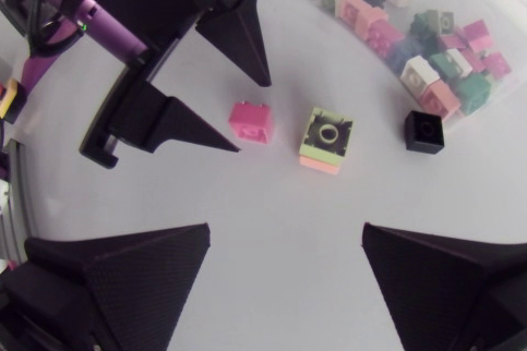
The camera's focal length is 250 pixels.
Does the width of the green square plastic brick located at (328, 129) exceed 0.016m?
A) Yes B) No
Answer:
A) Yes
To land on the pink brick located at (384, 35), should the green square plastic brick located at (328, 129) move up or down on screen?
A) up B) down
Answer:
A) up
